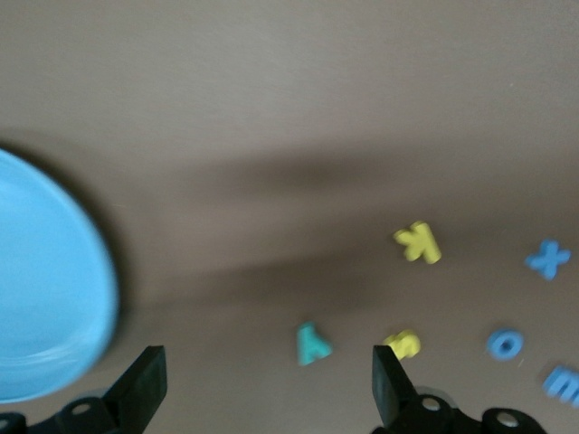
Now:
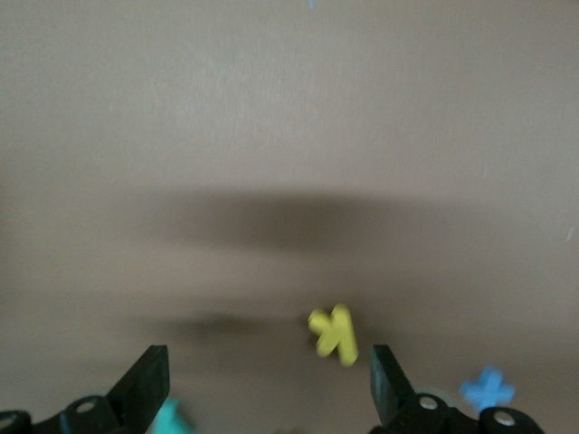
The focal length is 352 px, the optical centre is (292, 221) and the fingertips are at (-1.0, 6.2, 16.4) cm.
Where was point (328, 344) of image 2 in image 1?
[415, 252]
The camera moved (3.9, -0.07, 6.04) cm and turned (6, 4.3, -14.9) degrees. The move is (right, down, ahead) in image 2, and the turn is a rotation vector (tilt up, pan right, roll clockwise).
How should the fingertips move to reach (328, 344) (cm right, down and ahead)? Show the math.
Match in image 1: (415, 252)
Lens distortion: small
Corrected for the turn = (415, 252) rotated by (-6, -4.3, 14.9) degrees = (372, 315)
Shift in x = 372 − 328 = 44 px
Pixels from centre = 372 − 292 = 80 px
Depth = (focal length × move right − pixels from centre × move ahead) / shift = (352 × 3.9 − 80 × 6.04) / 44 = (1372.8 − 483.2) / 44 = 889.6 / 44 = 20.2 cm
Right of the camera = (x − centre x) × depth / focal length = (328 − 292) × 20.2 / 352 = 2.1 cm
Down from the camera = (y − centre y) × depth / focal length = (344 − 221) × 20.2 / 352 = 7.1 cm
Offset = (right, down, depth) − fingertips = (2.1, 7.1, 20.2) − (-1.0, 6.2, 16.4) = (3.1, 0.9, 3.8) cm
Would the fingertips close on that exact spot? no
